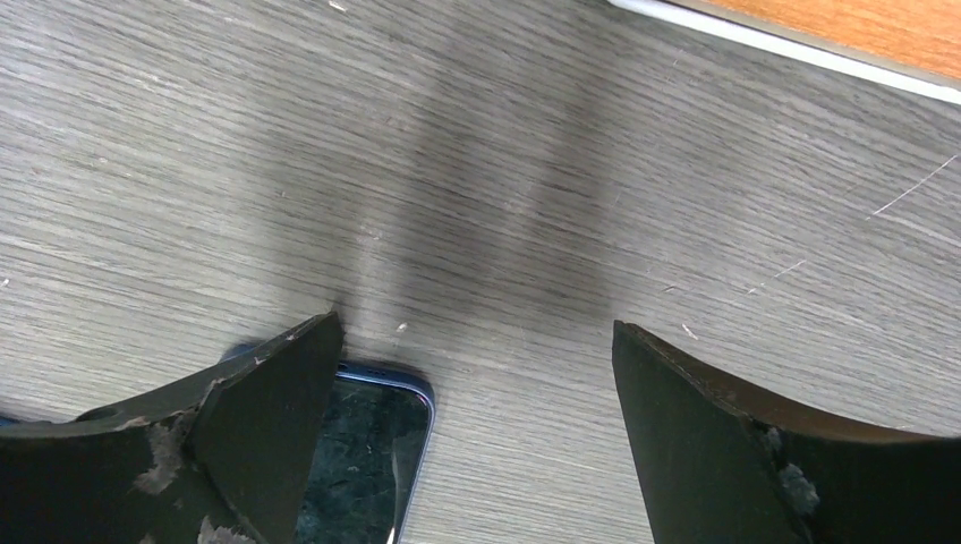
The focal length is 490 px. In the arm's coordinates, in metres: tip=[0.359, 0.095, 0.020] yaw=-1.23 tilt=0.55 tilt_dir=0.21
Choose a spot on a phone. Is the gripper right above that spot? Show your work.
Phone: at (379, 416)
Where the gripper would land: (471, 318)
Error right in the image ≈ -0.030 m
Error up in the image ≈ -0.031 m
Image right, in the arm's axes = (cos(yaw), sin(yaw)) = (cos(-1.23), sin(-1.23)) = (0.334, -0.942)
Image up, in the arm's axes = (-sin(yaw), cos(yaw)) = (0.942, 0.334)
Move = error right × image right + error up × image up = -0.030 × (0.334, -0.942) + (-0.031) × (0.942, 0.334) = (-0.039, 0.018) m
Target = tip + move = (0.359, 0.095) + (-0.039, 0.018) = (0.320, 0.113) m
Length of the move = √((-0.039)² + 0.018²) = 0.043 m
Lined up (within 0.02 m)? 0.043 ≥ 0.02, so no
